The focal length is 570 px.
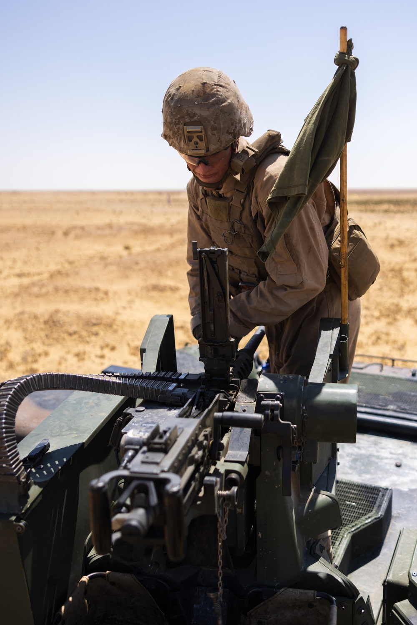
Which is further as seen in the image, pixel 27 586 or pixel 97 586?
pixel 97 586

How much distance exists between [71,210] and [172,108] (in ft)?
209

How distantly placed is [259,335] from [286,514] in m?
1.84

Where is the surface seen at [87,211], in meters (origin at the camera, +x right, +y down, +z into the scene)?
(-12.77, -10.64, 60.22)

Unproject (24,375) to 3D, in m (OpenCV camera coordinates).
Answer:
(-0.85, 0.29, 2.65)

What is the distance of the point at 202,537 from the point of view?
2961 mm

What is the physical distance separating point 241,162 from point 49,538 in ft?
7.82

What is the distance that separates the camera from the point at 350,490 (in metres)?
4.64

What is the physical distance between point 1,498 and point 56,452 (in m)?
0.47

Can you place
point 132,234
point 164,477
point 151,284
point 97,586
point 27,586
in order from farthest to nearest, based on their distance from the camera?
point 132,234
point 151,284
point 97,586
point 27,586
point 164,477

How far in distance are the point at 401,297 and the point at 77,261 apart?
14014 millimetres

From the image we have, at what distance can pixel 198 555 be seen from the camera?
118 inches

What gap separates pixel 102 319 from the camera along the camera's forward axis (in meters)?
17.0

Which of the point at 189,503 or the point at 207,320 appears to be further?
the point at 207,320

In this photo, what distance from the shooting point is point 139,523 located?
171 centimetres

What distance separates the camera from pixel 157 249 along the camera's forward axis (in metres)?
29.0

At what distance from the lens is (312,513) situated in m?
3.16

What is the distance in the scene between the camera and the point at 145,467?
6.21 feet

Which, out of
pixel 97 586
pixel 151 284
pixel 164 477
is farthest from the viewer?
pixel 151 284

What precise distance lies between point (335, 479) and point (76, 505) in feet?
6.74

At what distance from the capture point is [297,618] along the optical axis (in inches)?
116

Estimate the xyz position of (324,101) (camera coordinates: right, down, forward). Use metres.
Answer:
(0.66, -1.21, 3.27)

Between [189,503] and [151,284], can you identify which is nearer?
[189,503]
